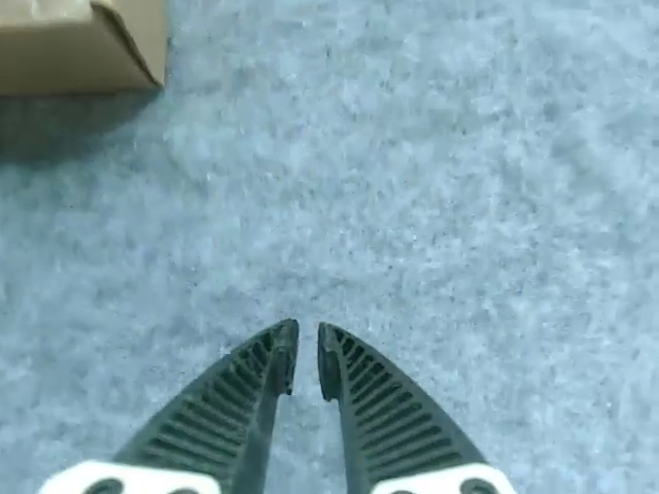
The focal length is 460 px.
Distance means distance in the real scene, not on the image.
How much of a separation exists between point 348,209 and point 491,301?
0.051m

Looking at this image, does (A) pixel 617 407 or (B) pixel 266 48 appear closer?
(A) pixel 617 407

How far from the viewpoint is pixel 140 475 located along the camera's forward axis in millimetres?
71

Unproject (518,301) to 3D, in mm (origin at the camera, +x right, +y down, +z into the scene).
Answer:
(53, 16, 139)

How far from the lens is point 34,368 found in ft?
0.450

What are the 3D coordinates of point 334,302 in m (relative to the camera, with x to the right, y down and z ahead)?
(-0.002, 0.016, 0.140)

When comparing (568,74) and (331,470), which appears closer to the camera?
(331,470)

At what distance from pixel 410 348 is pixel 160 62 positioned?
0.119 meters

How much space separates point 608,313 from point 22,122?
19.3 centimetres

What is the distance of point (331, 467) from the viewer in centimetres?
13.2

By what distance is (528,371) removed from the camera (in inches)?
5.32

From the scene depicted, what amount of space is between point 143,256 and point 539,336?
121 mm

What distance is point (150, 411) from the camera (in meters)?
0.136

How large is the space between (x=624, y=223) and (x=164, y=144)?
0.146 meters

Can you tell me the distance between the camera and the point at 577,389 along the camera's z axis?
0.134 metres

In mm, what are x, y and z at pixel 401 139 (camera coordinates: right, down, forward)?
(19, -35, 149)

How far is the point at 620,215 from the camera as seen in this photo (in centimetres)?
14.3

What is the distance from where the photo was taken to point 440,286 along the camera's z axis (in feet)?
0.460

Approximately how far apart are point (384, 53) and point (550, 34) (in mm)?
56

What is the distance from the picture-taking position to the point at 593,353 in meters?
0.135
